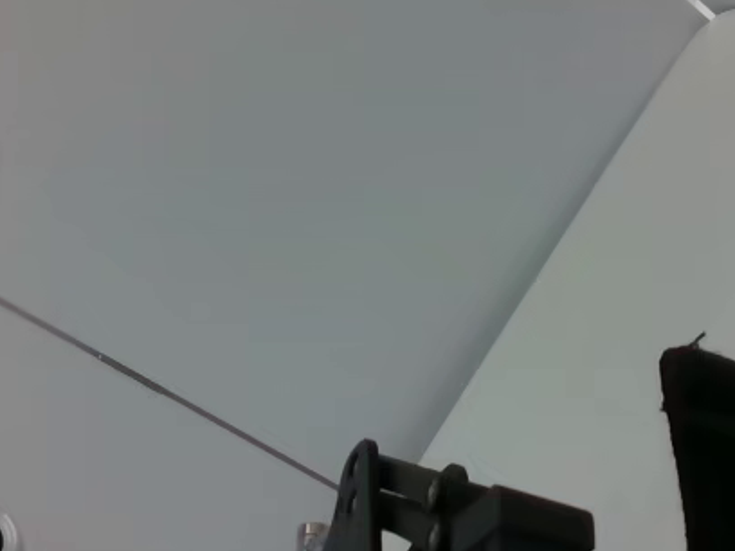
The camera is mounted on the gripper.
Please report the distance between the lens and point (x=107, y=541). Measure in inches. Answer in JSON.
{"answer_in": 27}

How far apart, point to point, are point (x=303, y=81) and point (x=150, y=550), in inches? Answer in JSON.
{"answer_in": 12}

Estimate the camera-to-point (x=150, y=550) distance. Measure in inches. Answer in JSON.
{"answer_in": 27}

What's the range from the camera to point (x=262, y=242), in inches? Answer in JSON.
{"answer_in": 27}

